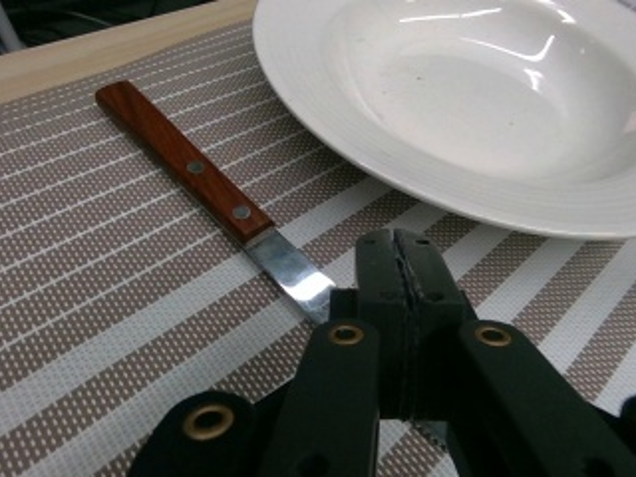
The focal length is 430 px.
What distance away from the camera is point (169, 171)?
6.66 inches

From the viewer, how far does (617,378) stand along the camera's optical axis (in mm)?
134

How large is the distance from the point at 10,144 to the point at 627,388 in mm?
240

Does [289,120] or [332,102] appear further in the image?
[289,120]

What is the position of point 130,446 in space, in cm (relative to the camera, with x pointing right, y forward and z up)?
(-4.9, 11.5, -5.4)

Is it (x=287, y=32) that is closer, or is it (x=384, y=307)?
(x=384, y=307)

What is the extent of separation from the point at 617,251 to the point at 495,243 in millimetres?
52

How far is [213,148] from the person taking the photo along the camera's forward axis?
7.13 inches

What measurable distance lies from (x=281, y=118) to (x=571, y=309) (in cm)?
14.2

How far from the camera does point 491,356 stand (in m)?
0.06

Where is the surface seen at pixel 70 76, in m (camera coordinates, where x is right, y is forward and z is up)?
(-0.122, 0.222, 0.081)

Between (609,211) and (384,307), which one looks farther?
(609,211)

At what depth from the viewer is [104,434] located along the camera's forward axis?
0.12 metres

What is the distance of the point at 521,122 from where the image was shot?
19.8 centimetres

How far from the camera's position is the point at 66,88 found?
21.2cm

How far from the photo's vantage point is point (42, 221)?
0.15 metres

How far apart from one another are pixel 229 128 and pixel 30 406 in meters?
0.12

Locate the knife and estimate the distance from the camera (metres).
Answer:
(231, 203), 0.155 metres
